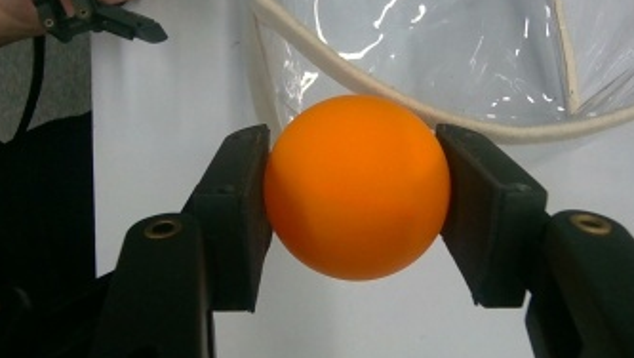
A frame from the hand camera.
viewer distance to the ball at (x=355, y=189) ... 3.5 inches.
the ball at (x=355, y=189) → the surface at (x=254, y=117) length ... 10.3 inches.
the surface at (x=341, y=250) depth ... 3.6 inches.
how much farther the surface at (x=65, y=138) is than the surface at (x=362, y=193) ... 15.4 inches.
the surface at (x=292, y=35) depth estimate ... 4.7 inches.
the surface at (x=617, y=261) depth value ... 2.5 inches.
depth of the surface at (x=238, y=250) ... 3.2 inches.
